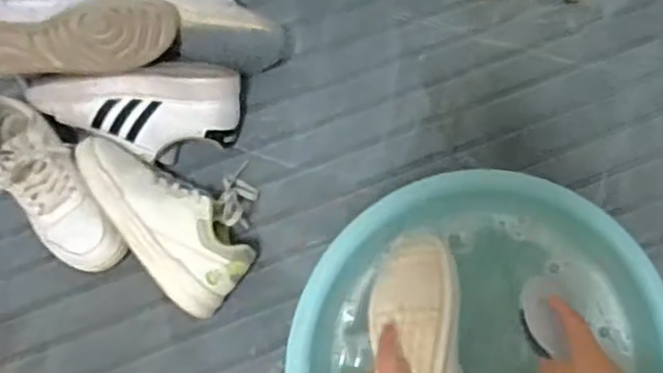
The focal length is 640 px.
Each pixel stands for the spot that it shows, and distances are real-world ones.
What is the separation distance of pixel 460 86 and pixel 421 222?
22.8cm

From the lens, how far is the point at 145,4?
0.767 m

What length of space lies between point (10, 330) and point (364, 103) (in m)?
0.500

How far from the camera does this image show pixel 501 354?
68.4cm

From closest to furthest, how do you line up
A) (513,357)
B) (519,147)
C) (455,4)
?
(513,357) < (519,147) < (455,4)

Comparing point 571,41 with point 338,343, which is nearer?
point 338,343

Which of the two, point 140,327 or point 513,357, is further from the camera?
point 140,327

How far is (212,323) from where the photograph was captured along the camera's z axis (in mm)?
795

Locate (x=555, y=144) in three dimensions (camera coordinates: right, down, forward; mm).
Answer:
(280, -53, 769)

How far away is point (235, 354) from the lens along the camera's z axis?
2.562 feet

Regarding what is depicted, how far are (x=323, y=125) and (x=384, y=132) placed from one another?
79 millimetres

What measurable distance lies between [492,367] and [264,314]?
0.889 feet

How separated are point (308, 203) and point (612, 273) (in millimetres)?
373

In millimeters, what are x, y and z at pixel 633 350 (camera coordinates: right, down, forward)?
(306, 166, 624)

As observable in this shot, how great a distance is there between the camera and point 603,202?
74.8cm

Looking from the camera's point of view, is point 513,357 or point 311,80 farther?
point 311,80

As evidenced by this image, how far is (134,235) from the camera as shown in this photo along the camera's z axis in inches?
29.98

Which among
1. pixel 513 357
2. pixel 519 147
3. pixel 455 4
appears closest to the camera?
pixel 513 357

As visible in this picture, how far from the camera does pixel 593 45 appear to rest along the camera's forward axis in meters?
0.786

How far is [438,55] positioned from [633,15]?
0.261 m

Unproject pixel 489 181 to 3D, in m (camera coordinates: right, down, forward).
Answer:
(0.175, -0.006, 0.690)

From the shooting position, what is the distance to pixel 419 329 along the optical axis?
0.597 meters

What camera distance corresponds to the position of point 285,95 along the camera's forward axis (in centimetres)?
86.4
